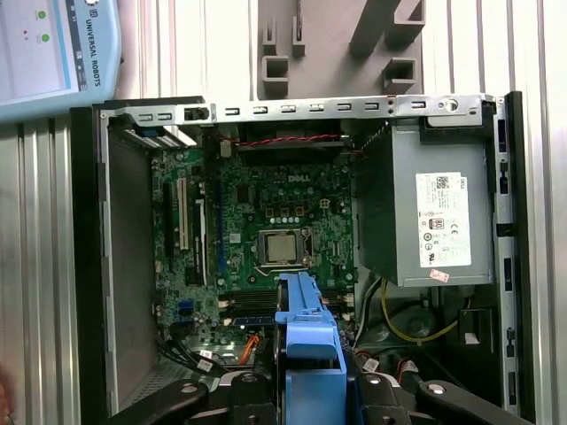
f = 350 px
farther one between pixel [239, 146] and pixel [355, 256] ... Pixel [355, 256].
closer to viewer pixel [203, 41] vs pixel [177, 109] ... Pixel [177, 109].
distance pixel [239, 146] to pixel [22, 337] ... 40.0 cm.
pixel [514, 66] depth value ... 44.8 cm.
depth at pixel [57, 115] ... 42.4 cm.
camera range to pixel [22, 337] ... 44.6 cm.
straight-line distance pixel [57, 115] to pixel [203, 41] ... 20.2 cm.
